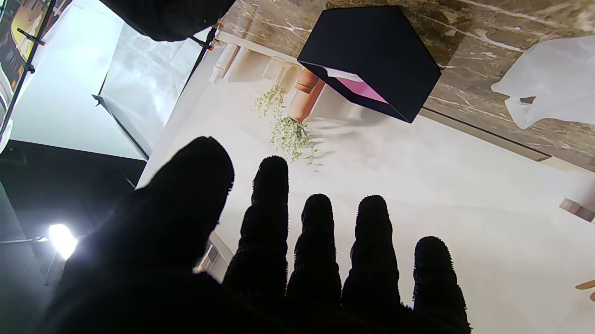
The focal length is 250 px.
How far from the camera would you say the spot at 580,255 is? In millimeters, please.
~407 mm
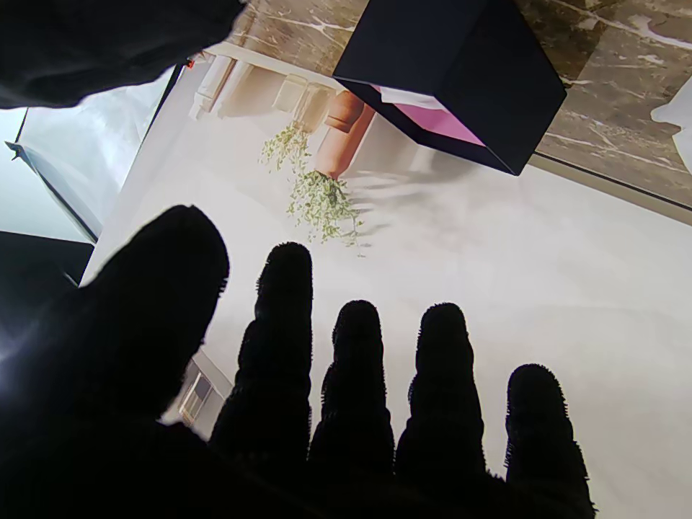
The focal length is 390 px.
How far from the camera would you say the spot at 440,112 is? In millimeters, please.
~361 mm
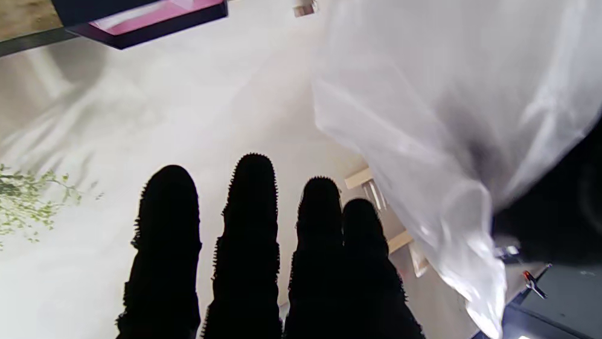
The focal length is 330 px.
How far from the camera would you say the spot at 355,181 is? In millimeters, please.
~760 mm
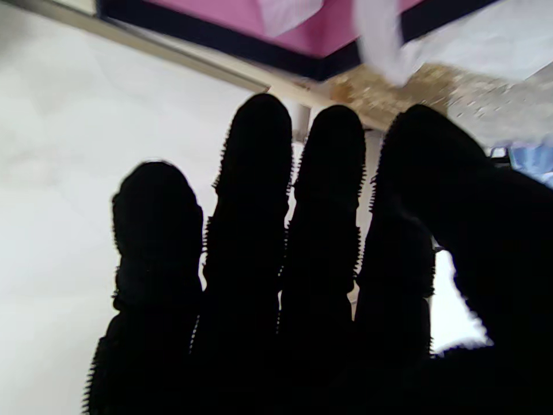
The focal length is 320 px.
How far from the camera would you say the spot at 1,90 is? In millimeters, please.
~304 mm
